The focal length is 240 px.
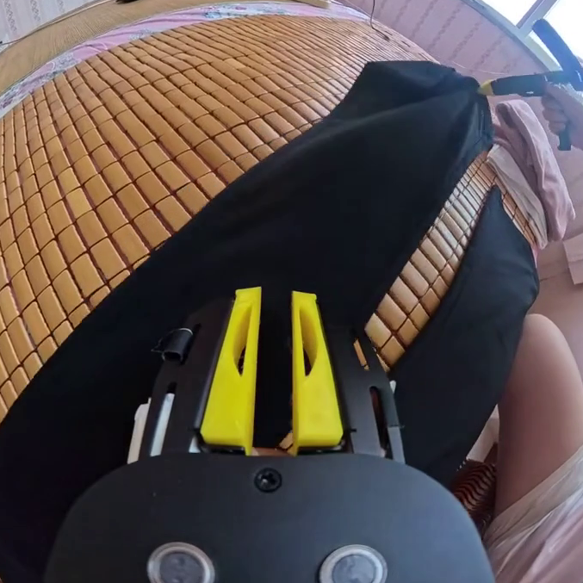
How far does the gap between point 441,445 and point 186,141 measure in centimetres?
47.6

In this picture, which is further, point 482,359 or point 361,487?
point 482,359

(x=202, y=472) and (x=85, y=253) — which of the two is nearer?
(x=202, y=472)

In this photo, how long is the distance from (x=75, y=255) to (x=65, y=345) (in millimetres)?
92

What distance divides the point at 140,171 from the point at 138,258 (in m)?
0.110

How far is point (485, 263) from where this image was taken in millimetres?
312

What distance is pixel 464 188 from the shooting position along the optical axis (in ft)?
1.179

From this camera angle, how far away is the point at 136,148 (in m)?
0.230

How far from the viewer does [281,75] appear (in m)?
0.324

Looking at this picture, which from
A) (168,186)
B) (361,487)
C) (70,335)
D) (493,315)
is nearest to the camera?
(361,487)

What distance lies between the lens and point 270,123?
0.285m

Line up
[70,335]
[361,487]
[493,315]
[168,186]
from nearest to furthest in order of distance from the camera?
[361,487], [70,335], [168,186], [493,315]

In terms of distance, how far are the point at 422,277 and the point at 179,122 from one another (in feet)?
1.211

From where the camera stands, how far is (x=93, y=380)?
0.532 ft

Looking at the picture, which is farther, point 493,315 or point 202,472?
point 493,315

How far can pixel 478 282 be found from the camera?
0.972 ft

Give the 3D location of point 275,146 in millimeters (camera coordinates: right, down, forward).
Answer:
(-18, -184, 277)

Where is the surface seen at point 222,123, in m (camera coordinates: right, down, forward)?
(-0.088, -0.221, 0.267)

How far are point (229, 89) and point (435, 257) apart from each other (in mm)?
387

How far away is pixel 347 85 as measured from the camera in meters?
0.362

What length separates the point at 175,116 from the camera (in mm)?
253

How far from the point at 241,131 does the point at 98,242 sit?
21.9cm

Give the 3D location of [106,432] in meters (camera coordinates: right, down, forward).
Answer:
(-0.163, 0.127, 0.155)
